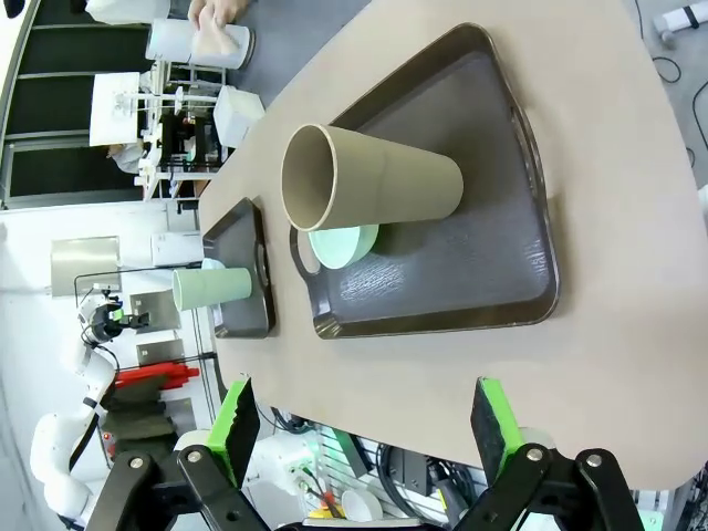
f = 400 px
What is the depth value of the tan cup?
about 29.5 centimeters

How wide is the tan cup where the fingers would close on it?
about 7.1 centimeters

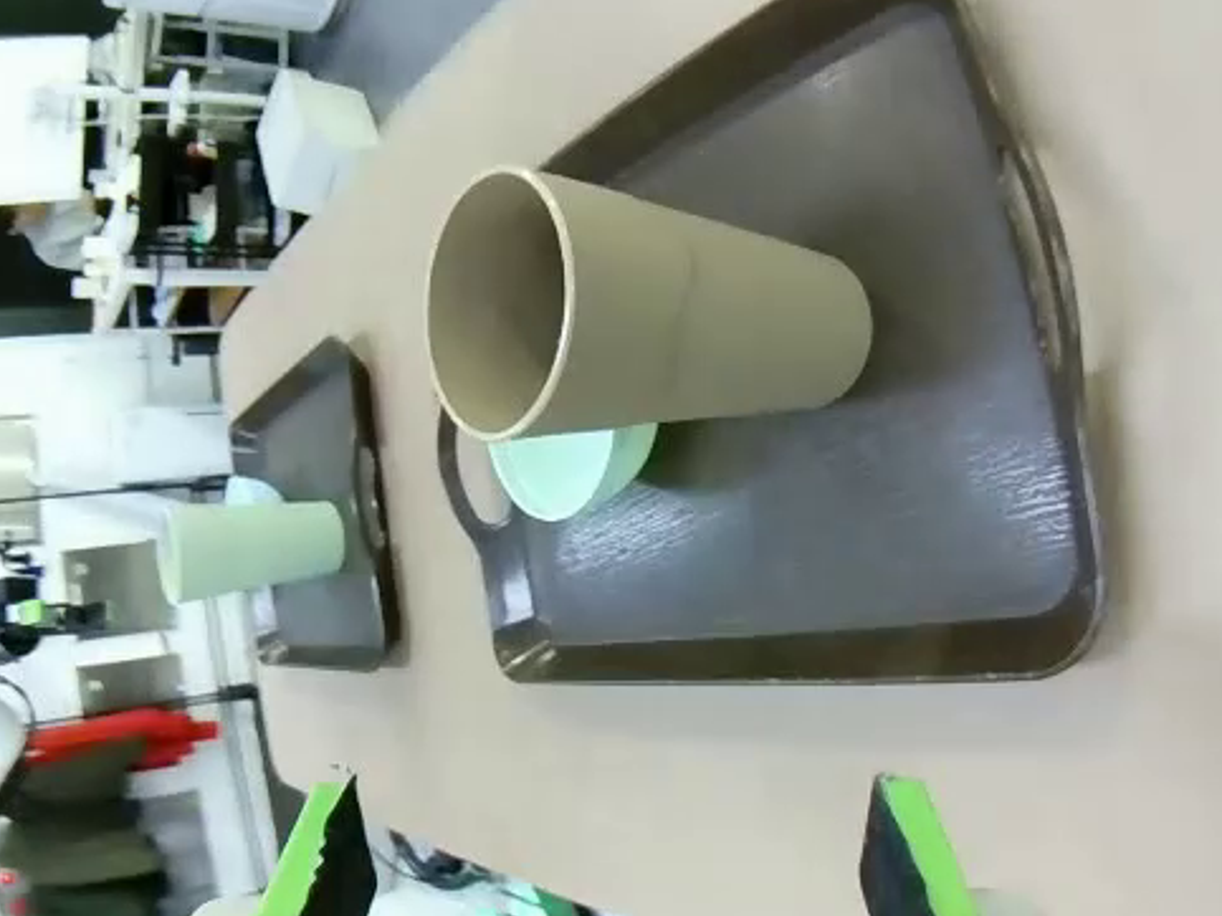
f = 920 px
What is the depth value of the tan cup?
about 26.5 centimeters

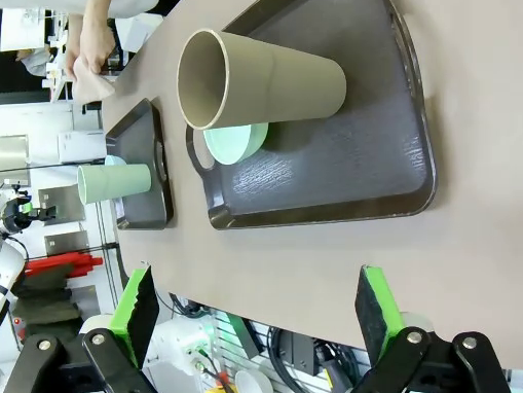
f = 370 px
What is the depth value of the mint green bowl?
about 46.2 centimeters

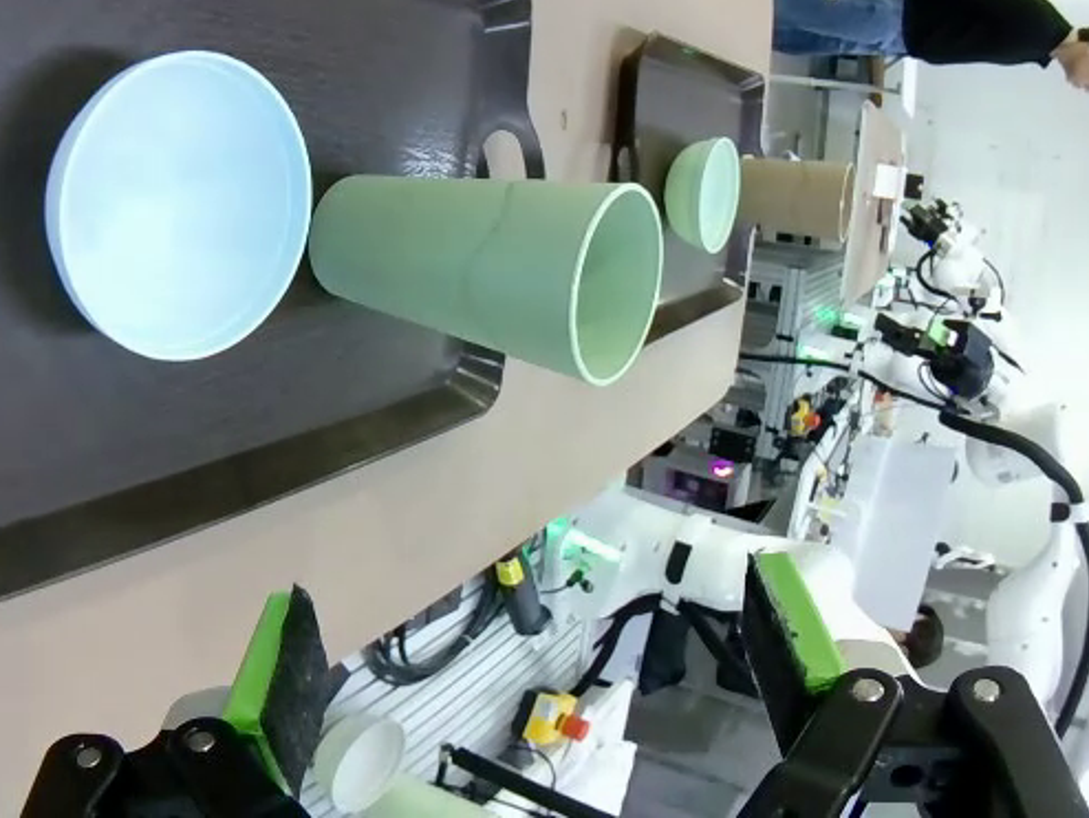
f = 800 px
What is the depth value of the pale blue bowl?
about 31.4 centimeters

